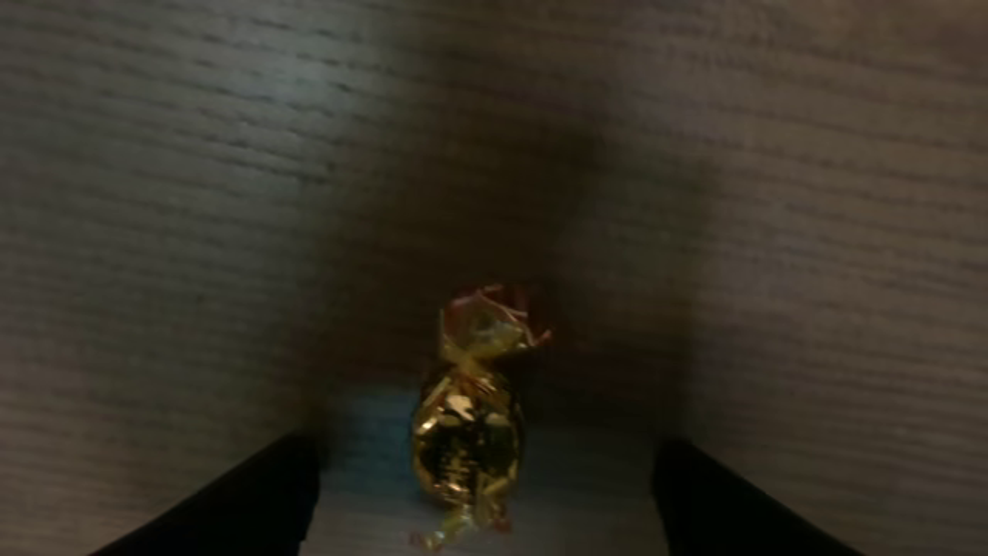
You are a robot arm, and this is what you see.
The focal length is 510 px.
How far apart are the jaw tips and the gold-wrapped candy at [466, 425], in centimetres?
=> 1.4 cm.
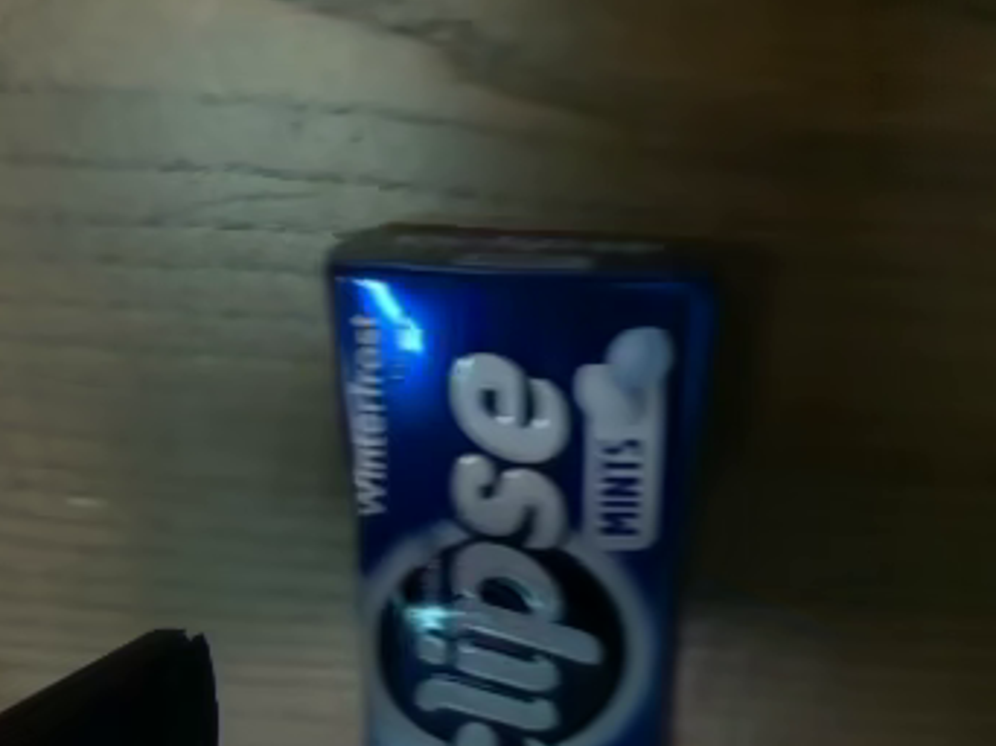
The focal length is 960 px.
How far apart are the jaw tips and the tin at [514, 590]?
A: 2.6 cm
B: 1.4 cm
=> B
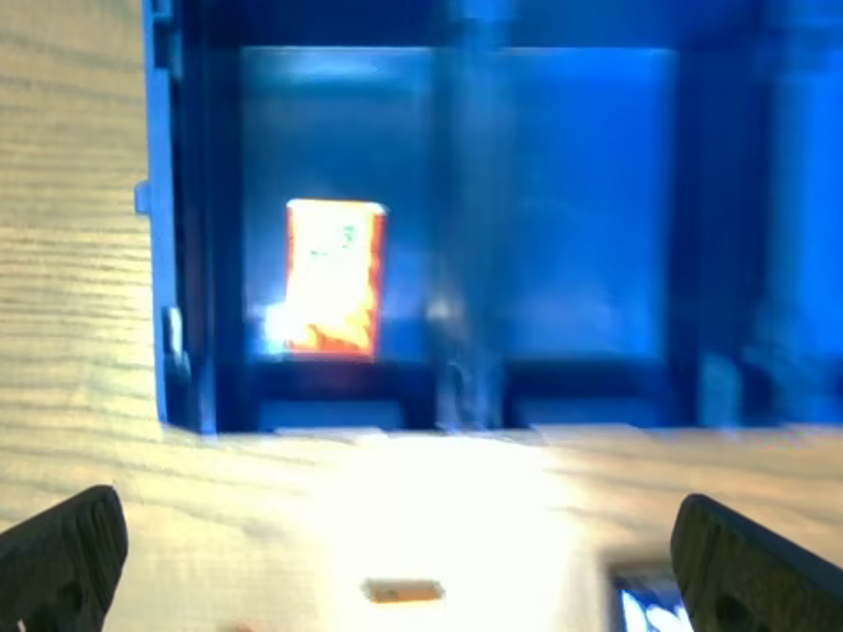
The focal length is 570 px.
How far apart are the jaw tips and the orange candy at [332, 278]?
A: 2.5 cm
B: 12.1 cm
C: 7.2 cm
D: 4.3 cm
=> B
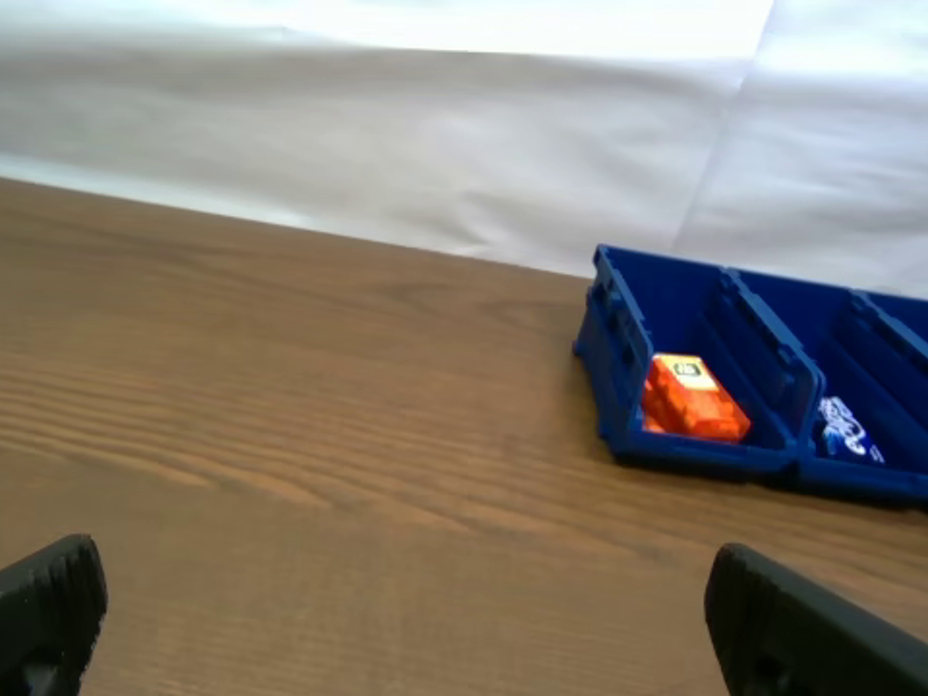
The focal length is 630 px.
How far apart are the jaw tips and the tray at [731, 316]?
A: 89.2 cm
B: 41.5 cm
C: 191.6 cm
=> B
